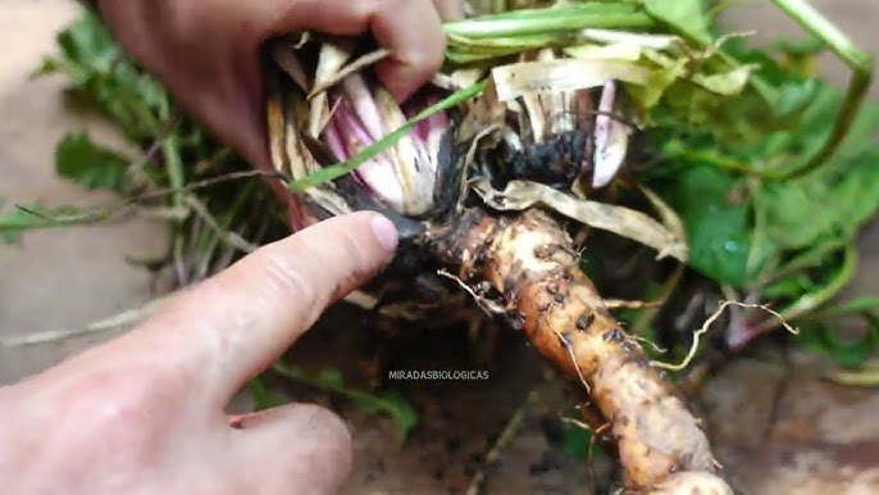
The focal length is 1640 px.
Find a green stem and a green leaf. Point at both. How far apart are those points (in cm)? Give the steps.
Green stem: at (549, 22), depth ≈ 53.6 cm
Green leaf: at (385, 141), depth ≈ 51.1 cm
Gap across the image ≈ 6.7 cm
Depth gap = 53.6 − 51.1 = 2.5 cm
Distance = √(gap across the image² + depth gap²) = √(6.7² + 2.5²) = 7.2 cm
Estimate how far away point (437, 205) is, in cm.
52.8
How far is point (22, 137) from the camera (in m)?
0.69
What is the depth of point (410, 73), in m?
0.53
